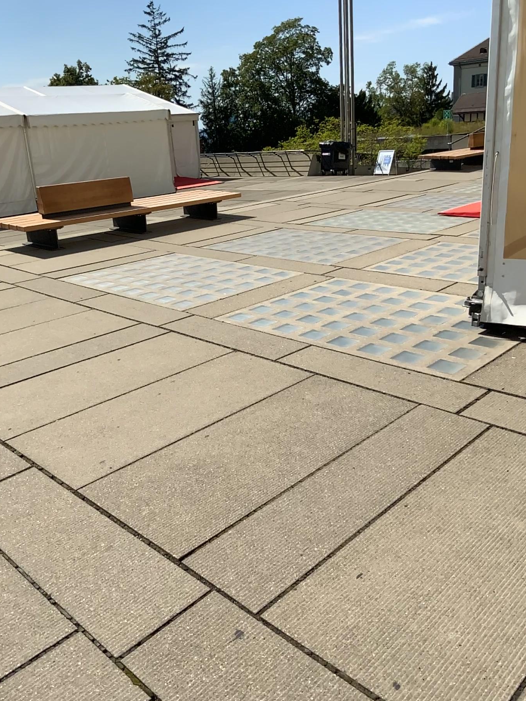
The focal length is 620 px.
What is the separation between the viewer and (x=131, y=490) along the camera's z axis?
2.77 m

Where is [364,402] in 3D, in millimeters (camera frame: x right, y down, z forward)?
(582, 300, 3536)

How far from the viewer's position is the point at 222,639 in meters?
1.94

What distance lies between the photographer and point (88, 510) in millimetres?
2644

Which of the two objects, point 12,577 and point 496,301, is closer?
point 12,577

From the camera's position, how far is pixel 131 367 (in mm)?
4231

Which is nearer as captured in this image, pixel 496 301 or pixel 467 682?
pixel 467 682

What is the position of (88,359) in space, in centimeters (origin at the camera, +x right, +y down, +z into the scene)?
(-127, 7, 450)

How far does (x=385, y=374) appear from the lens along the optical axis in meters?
3.94

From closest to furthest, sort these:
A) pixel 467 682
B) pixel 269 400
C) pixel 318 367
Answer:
pixel 467 682
pixel 269 400
pixel 318 367

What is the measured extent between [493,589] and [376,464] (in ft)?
2.86

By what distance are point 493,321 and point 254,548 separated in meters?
2.72

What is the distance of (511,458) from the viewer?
2868 mm

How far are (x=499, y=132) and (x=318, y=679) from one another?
3.43 meters

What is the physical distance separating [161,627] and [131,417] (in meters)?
1.63

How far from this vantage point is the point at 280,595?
82.8 inches

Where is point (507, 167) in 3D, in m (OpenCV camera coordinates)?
(1.56, -1.17, 3.94)

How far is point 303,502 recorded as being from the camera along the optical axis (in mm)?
2616

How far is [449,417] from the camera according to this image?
329cm

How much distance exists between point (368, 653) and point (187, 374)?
2490 millimetres

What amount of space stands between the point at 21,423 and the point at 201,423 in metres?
1.05

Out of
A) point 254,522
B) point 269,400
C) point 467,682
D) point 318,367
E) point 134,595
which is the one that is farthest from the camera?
point 318,367

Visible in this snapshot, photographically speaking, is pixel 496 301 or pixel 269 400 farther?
pixel 496 301
